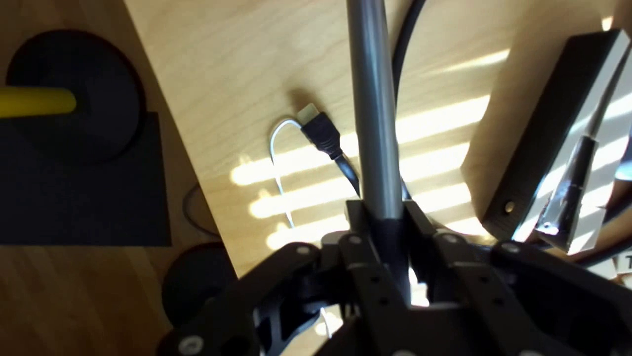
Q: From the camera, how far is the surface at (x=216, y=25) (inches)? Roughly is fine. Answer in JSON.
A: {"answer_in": 9}
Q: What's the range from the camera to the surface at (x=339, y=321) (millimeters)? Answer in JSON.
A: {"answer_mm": 293}
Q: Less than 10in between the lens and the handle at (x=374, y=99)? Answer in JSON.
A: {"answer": true}
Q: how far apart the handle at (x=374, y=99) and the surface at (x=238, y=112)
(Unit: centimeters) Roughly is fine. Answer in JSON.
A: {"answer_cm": 13}
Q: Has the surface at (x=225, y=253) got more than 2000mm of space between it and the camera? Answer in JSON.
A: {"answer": false}
